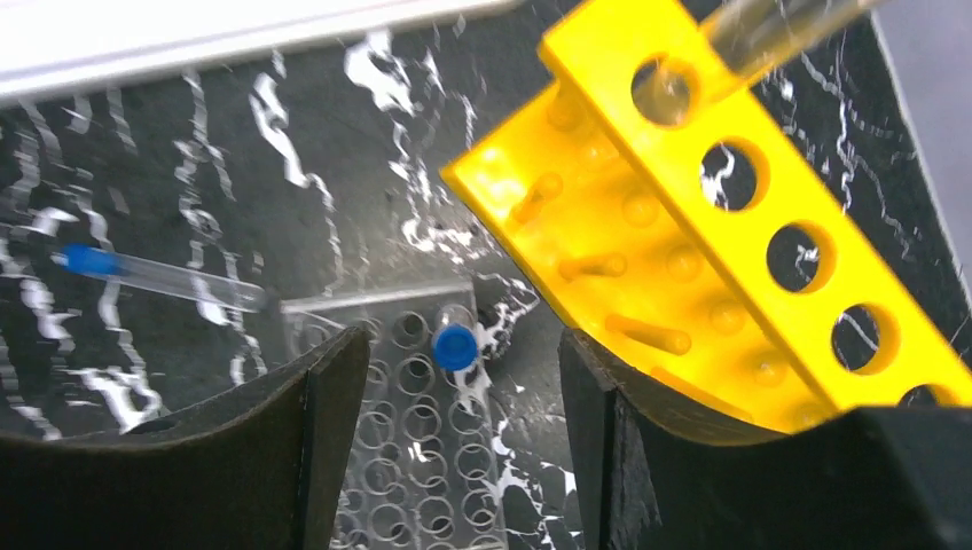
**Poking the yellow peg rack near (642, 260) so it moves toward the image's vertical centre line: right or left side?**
Right

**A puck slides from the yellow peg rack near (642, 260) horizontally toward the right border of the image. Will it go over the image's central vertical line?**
No

